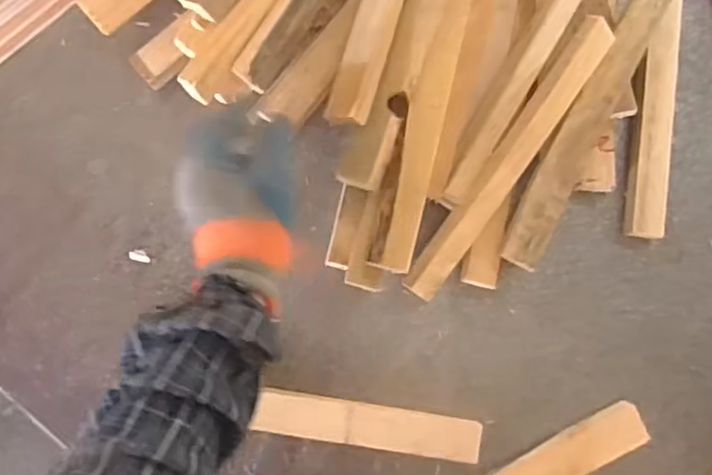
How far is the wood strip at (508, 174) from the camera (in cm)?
56.9
